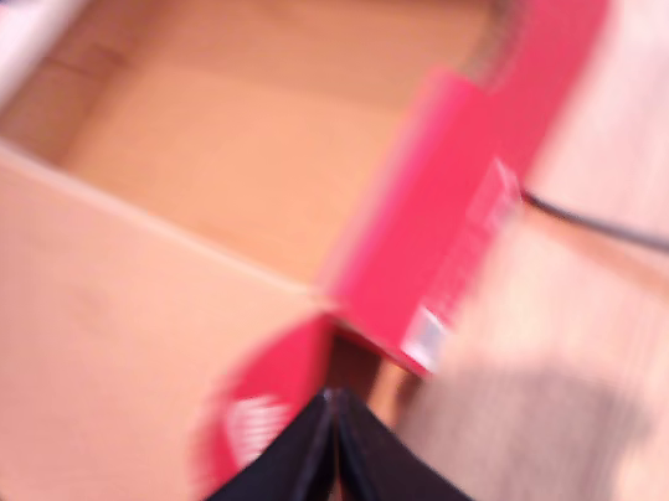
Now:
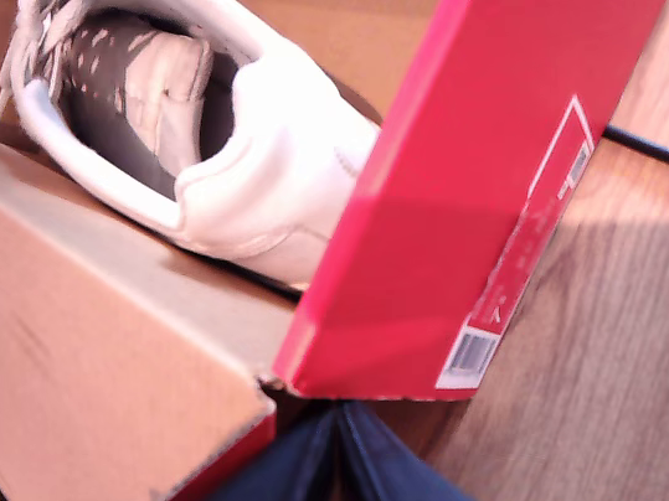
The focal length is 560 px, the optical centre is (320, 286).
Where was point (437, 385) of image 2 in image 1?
[403, 347]
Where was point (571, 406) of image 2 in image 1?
[490, 382]
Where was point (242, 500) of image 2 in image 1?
on the gripper
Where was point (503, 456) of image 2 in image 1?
[441, 420]
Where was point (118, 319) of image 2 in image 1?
[204, 260]
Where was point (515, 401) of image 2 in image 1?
[451, 380]
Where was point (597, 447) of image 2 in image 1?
[507, 410]
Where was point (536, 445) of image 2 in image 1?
[465, 411]
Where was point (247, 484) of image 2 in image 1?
on the gripper
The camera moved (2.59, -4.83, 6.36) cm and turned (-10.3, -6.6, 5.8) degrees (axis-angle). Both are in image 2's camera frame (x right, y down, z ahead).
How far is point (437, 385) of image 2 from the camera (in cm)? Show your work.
In image 1: (403, 347)
Lens distortion: small
With the camera's turn undone = (403, 347) rotated by (10.3, 6.6, -5.8) degrees = (471, 234)
Shift in y = 234 - 385 = -151 px
Pixels from centre = 234 - 286 = -52 px
Depth = (focal length * move down - pixels from centre * move ahead) / shift = (560 * (-4.83) - (-52) * 6.36) / (-151) = (-2704.8 - (-330.72)) / (-151) = -2374.08 / (-151) = 15.7 cm
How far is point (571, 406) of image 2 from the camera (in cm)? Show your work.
In image 1: (490, 382)
Lens distortion: small
With the camera's turn undone = (490, 382) rotated by (10.3, 6.6, -5.8) degrees = (565, 261)
Shift in y = 261 - 406 = -145 px
Pixels from centre = 261 - 286 = -25 px
Depth = (focal length * move down - pixels from centre * move ahead) / shift = (560 * (-4.83) - (-25) * 6.36) / (-145) = (-2704.8 - (-159)) / (-145) = -2545.8 / (-145) = 17.6 cm
